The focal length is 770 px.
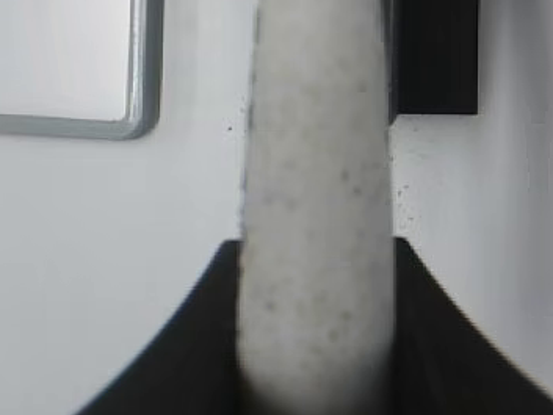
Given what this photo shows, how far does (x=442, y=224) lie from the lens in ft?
1.004

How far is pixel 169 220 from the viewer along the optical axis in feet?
1.066

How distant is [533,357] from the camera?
0.308 m

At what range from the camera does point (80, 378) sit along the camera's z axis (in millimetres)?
342

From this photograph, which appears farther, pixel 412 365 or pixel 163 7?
pixel 163 7

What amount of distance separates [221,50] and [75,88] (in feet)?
0.203

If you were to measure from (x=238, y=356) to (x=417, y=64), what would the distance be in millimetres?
226

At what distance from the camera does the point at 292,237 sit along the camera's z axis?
0.275ft

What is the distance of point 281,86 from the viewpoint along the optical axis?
0.085 meters

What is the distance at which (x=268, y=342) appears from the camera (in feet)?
0.277

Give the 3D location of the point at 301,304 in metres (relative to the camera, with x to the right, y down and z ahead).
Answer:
(0.003, 0.010, 0.084)

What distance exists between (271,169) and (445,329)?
28 millimetres

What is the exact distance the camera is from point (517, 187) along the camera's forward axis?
0.299 metres

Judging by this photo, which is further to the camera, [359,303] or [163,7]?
[163,7]

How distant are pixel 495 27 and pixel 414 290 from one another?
0.718 ft

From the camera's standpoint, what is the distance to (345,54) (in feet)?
0.280

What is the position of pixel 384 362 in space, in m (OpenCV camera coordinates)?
(0.012, 0.017, 0.087)

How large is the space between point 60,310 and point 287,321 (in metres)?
0.273

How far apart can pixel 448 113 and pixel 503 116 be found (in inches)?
0.84

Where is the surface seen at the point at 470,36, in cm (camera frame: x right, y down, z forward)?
(7.5, -6.6, 28.9)

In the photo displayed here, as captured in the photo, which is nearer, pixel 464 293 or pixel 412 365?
pixel 412 365
